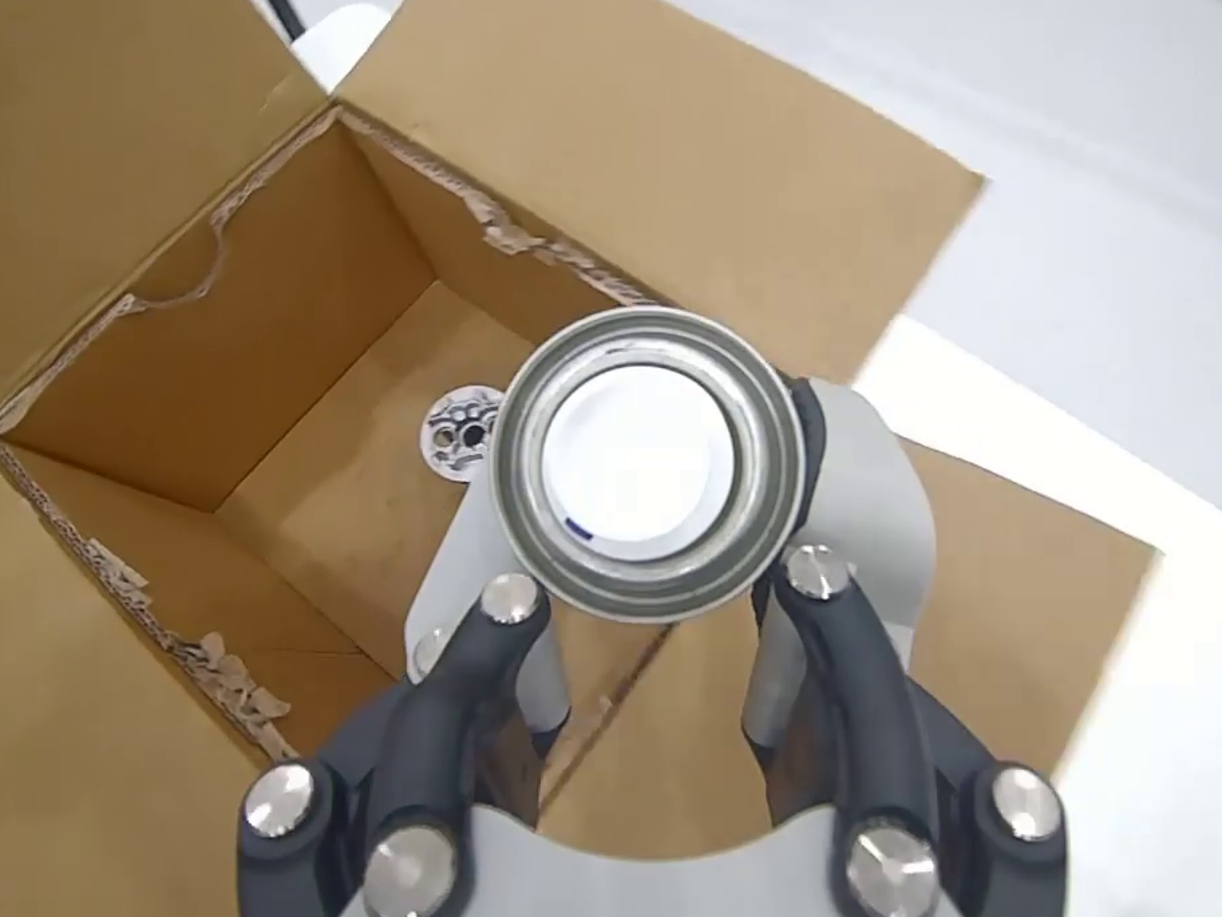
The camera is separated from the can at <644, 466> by 0.096 m.
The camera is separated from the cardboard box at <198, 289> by 0.330 m.
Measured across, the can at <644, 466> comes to 0.047 m.
